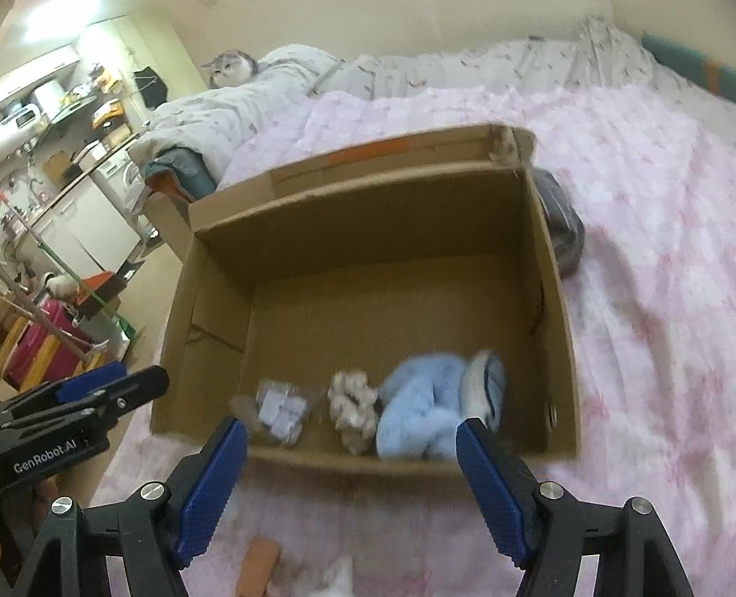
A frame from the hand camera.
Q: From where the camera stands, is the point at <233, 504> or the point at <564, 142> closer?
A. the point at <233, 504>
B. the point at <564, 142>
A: A
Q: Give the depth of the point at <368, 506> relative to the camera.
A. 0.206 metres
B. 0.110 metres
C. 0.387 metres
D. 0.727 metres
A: A
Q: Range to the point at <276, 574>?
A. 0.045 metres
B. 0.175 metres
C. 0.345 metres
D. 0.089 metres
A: B
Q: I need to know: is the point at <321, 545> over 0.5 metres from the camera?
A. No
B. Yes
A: A
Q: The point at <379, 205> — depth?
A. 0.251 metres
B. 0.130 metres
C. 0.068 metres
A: A
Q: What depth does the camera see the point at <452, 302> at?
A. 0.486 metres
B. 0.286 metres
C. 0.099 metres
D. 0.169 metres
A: B
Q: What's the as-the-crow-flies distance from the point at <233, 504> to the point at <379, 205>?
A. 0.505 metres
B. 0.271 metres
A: B
